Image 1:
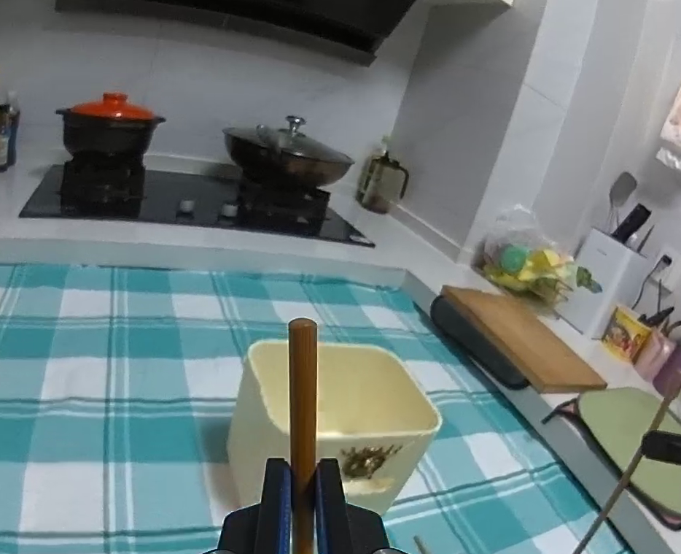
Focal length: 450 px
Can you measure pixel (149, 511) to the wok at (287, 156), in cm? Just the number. 76.2
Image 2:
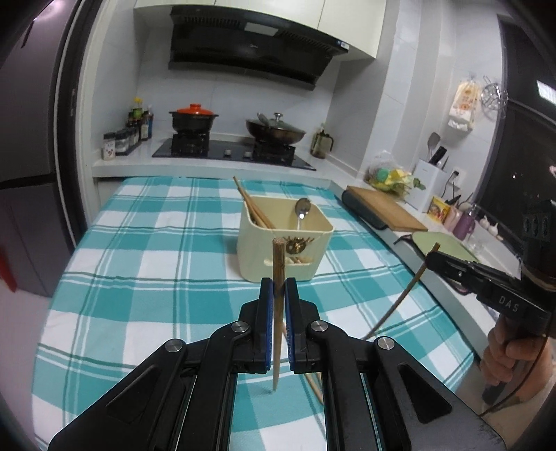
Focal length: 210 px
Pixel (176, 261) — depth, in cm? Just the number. 39.5
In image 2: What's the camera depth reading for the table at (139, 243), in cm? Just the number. 40.4
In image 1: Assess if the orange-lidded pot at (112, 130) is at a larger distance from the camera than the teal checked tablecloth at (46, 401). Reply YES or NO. YES.
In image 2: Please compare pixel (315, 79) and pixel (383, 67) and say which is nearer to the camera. pixel (383, 67)
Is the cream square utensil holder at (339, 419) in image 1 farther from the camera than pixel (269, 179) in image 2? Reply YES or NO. NO.
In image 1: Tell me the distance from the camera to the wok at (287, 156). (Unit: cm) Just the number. 93.4
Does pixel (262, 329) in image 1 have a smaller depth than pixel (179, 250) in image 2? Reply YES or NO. NO.
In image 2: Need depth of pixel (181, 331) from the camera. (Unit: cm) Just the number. 27.4
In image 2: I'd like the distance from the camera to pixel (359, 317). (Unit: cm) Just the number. 37.2
